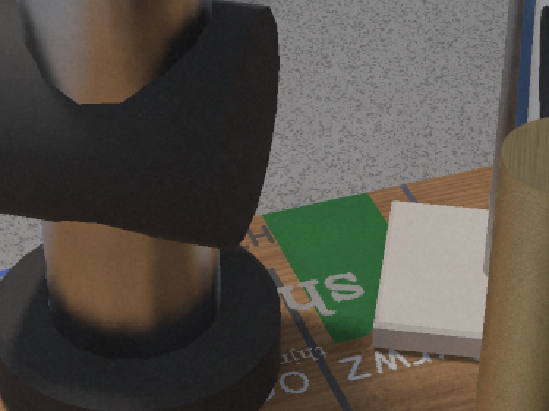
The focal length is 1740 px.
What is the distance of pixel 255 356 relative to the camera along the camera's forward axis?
715mm

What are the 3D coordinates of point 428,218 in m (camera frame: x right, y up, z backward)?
(0.071, -0.006, -0.815)

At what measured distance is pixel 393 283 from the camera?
77.8 cm

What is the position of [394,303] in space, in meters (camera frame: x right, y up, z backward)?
(0.052, -0.043, -0.767)

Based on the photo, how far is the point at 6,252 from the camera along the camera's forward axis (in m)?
1.88

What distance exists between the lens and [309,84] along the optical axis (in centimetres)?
213.8

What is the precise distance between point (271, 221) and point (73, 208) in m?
0.20

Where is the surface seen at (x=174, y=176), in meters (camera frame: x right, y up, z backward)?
(-0.036, 0.011, -0.631)

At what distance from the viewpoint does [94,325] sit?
27.62 inches

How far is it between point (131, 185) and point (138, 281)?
0.06 meters

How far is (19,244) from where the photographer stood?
188.7 centimetres

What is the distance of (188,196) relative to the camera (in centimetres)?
63.3

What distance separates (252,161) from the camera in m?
0.68

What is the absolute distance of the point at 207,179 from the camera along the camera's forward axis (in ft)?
2.06
